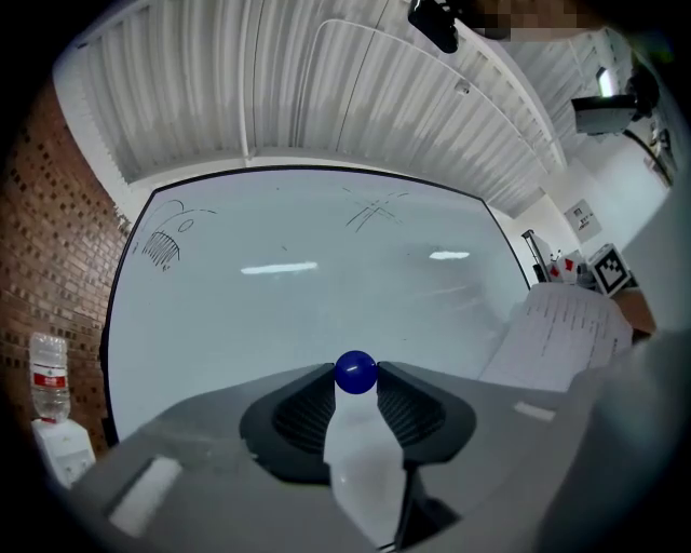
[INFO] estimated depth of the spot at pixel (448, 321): 10.9 in
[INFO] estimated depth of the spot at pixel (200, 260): 8.5 in
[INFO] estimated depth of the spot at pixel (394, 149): 50.5 in
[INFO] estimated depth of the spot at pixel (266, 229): 10.5 in
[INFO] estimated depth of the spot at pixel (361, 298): 10.1 in
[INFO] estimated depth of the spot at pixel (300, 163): 45.4 in
